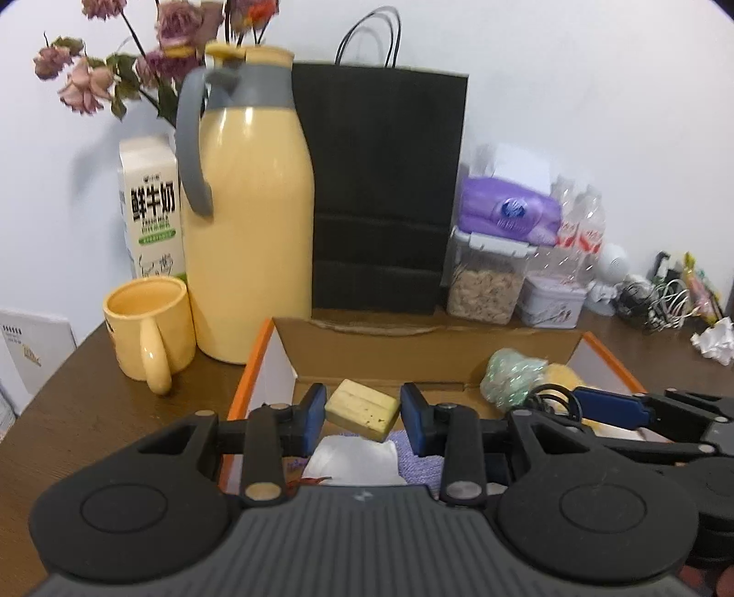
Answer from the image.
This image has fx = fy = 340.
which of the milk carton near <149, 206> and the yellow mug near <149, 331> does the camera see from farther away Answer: milk carton
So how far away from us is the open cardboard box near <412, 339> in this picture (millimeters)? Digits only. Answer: 305
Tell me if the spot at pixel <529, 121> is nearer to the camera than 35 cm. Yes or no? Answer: no
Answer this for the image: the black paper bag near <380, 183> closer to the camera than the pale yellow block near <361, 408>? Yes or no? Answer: no
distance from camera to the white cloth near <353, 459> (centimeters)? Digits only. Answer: 22.2
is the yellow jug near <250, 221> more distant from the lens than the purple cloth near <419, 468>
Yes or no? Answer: yes
